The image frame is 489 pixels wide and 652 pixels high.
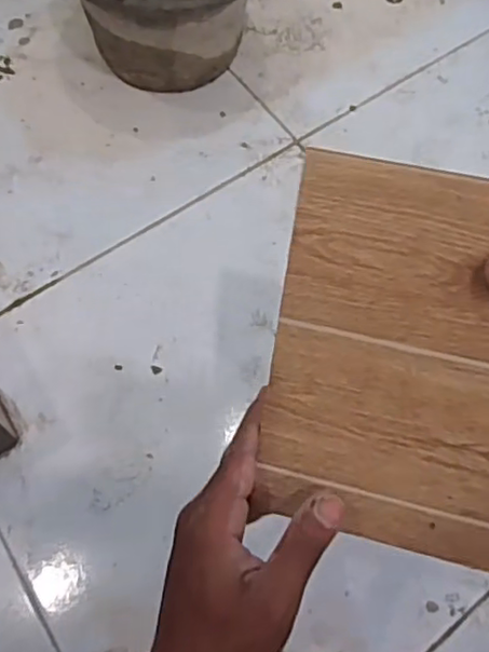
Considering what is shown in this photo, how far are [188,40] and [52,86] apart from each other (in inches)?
9.11

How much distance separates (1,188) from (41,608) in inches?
17.92

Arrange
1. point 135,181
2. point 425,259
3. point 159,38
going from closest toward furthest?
point 425,259 < point 159,38 < point 135,181

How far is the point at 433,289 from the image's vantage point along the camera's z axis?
345mm

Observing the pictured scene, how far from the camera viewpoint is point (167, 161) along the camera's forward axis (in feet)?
2.616

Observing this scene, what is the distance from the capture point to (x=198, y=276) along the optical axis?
29.04 inches

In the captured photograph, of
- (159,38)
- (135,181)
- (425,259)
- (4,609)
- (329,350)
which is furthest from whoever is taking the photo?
(135,181)

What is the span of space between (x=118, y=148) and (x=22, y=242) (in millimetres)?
163

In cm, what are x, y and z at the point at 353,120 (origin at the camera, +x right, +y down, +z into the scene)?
(14.2, -26.9, 82.5)

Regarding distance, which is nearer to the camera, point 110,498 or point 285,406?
point 285,406

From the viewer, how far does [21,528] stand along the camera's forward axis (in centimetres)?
64.3

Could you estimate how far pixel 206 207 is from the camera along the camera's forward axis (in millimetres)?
770

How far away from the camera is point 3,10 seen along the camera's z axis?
2.950 ft

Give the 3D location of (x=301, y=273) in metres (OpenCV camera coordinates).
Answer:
(0.031, -0.030, 0.358)

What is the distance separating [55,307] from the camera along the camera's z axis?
0.729m

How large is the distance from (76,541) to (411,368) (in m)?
0.400

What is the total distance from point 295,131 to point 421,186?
0.532m

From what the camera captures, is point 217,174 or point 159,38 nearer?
point 159,38

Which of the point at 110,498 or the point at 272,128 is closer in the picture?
the point at 110,498

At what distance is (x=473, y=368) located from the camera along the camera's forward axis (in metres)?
0.359

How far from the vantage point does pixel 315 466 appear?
0.414 metres

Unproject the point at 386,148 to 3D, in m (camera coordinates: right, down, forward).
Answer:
(0.178, -0.223, 0.795)

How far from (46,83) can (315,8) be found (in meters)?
0.397
